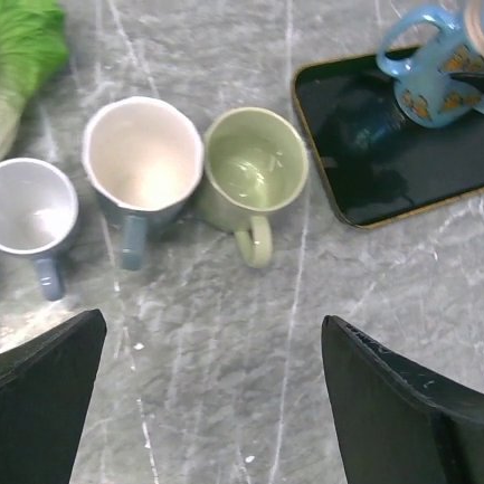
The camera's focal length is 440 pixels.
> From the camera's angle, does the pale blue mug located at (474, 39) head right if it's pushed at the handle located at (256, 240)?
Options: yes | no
no
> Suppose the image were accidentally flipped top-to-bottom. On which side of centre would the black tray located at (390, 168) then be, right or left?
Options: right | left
right
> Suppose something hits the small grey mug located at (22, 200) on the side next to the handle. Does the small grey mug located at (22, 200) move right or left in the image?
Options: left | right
left
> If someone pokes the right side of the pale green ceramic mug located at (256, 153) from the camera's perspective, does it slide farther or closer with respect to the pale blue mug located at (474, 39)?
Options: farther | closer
farther
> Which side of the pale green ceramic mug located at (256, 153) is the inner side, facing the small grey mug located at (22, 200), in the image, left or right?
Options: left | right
left
